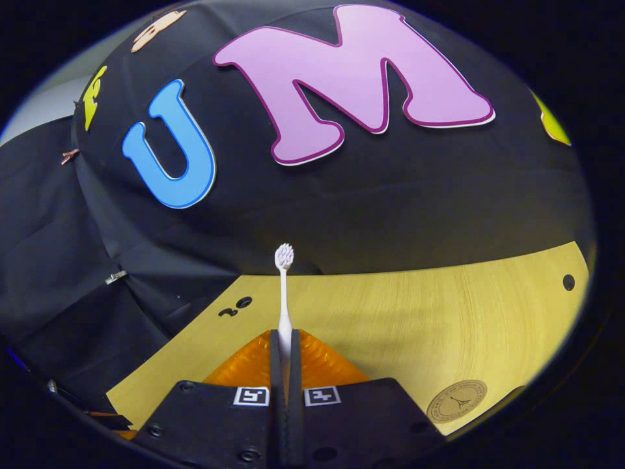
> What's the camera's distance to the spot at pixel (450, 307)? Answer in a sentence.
The estimated depth of the spot at pixel (450, 307) from the camera is 298 millimeters.
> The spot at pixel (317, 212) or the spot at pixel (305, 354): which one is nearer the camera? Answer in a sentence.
Comparing the spot at pixel (317, 212) and the spot at pixel (305, 354), the smaller distance from the camera belongs to the spot at pixel (305, 354).
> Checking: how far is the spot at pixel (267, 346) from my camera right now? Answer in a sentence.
Looking through the camera, the spot at pixel (267, 346) is about 105 millimeters away.
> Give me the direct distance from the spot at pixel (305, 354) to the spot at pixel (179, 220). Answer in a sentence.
A straight line from the spot at pixel (305, 354) to the spot at pixel (179, 220) would be 522 millimeters long.
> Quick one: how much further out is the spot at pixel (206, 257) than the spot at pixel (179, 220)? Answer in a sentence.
The front-to-back separation from the spot at pixel (179, 220) back to the spot at pixel (206, 257) is 105 millimeters.
